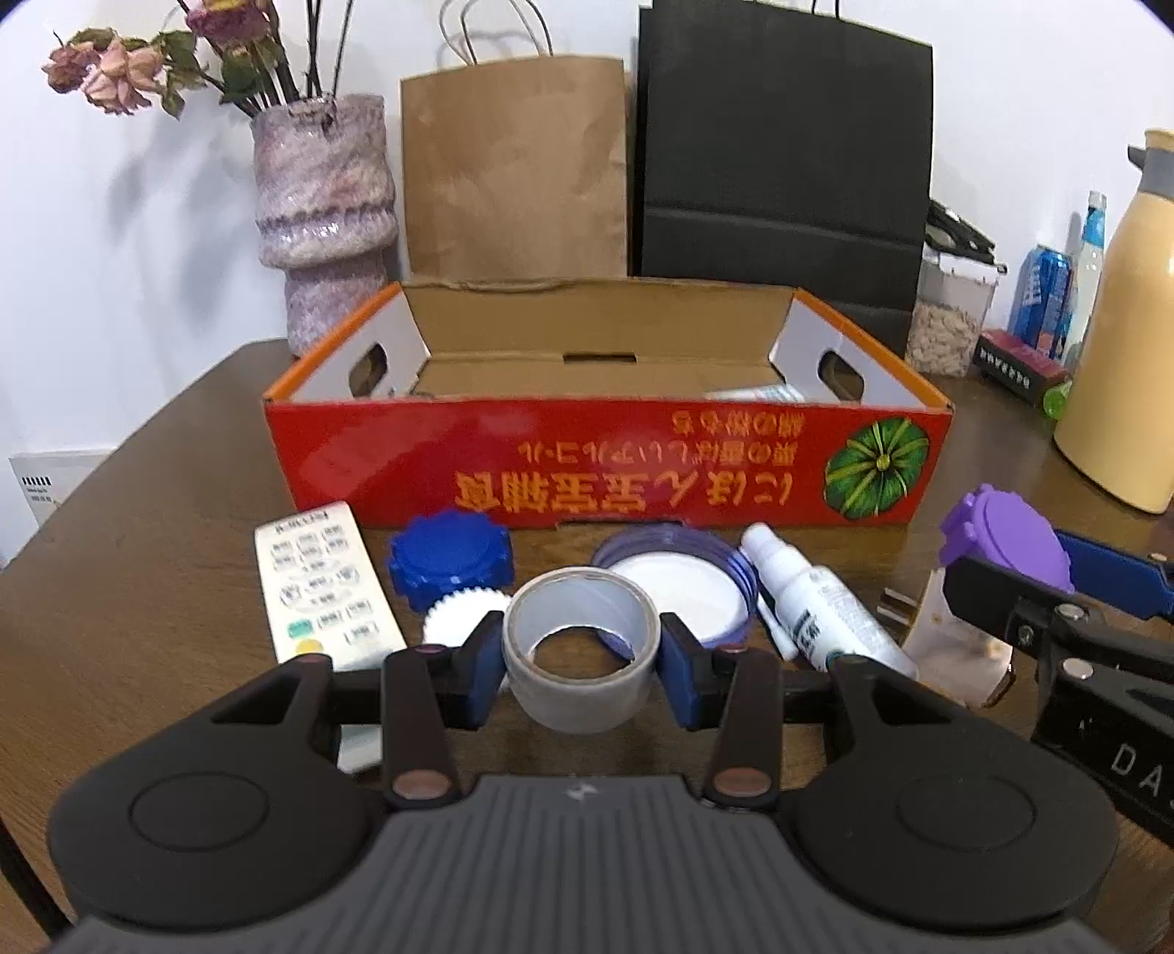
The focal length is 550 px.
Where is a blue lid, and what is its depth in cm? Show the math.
Location: (450, 551)
Endpoints: (389, 574), (509, 537)
Apparent span = sqrt((509 - 389)^2 + (574 - 537)^2) = 126 px
True span ≈ 5.3 cm
Distance from the camera = focal length * true span / apparent span = 550 * 5.3 / 126 = 23.1 cm
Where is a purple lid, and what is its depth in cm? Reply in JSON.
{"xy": [992, 525], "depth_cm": 13.2}
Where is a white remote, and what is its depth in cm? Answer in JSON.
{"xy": [320, 584], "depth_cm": 19.5}
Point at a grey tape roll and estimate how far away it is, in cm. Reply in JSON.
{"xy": [564, 597], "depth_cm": 15.9}
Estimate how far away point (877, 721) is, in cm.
7.0
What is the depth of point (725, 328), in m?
0.429
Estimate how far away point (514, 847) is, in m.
0.049
